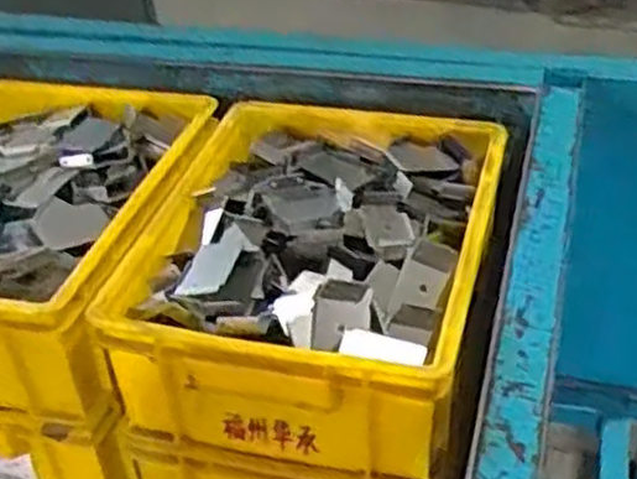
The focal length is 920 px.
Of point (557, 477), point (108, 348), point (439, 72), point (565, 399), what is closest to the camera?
point (108, 348)

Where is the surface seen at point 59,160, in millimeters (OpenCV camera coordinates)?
(-220, -67, 782)

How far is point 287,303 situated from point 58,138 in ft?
1.075

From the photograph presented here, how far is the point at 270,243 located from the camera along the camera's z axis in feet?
2.336

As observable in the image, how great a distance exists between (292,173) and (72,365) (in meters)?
0.239

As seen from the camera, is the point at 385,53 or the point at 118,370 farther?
the point at 385,53

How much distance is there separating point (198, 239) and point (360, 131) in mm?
205

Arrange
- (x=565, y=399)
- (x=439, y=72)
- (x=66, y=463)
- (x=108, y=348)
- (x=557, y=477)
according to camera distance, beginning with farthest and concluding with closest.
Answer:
(x=557, y=477) → (x=565, y=399) → (x=439, y=72) → (x=66, y=463) → (x=108, y=348)

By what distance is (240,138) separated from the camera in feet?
2.788

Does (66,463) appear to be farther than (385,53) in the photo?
No

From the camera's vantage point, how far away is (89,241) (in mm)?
728

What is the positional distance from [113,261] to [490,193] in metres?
0.303

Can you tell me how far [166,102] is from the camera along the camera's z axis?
888 millimetres

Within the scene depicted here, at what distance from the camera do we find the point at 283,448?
67.9cm

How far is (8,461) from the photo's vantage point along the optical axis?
770mm

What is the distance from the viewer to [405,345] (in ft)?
2.084

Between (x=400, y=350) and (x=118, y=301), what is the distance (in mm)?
208

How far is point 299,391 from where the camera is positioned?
621mm

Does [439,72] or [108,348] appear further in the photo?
[439,72]

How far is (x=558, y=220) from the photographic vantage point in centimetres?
65.6

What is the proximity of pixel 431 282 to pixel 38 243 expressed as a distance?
0.989 feet

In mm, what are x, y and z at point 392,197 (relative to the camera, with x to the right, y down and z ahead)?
(61, -34, 753)

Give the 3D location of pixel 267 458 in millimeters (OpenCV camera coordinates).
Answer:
(-39, 166, 690)
